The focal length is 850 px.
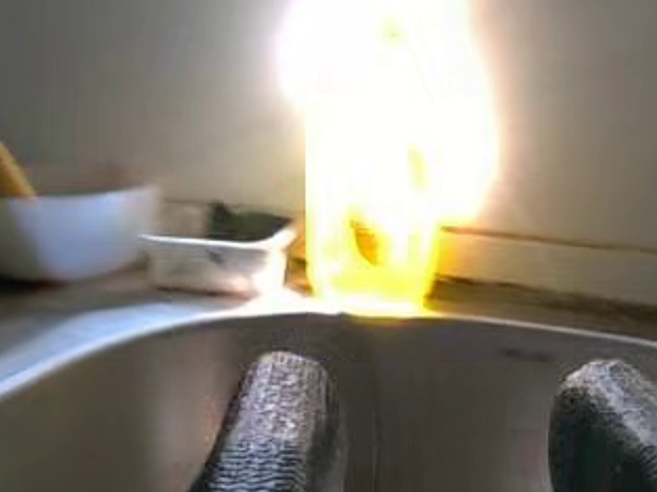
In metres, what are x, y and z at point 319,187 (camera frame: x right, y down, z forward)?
(-0.004, -0.033, 0.507)

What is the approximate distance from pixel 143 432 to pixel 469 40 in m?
0.29

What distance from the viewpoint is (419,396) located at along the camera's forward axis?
1.629 feet

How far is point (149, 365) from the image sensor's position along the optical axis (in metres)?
0.45

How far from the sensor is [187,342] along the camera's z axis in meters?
0.47

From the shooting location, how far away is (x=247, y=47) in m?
0.57

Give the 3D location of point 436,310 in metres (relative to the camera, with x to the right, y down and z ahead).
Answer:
(0.065, 0.039, 0.501)

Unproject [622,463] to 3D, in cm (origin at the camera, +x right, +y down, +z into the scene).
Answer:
(2.8, 2.1, 7.8)

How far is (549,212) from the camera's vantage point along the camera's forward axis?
0.52m

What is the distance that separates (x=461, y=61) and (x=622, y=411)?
458 mm

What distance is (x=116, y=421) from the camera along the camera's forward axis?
1.424 ft

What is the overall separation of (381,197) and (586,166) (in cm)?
12.7

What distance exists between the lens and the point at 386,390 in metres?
0.50

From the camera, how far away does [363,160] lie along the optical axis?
19.32 inches

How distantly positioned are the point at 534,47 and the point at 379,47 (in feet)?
0.31

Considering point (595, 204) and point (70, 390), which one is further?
point (595, 204)

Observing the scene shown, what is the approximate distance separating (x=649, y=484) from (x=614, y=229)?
0.46 meters

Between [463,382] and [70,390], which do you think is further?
[463,382]

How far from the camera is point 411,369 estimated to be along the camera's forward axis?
496 millimetres

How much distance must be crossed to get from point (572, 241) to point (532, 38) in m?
0.12
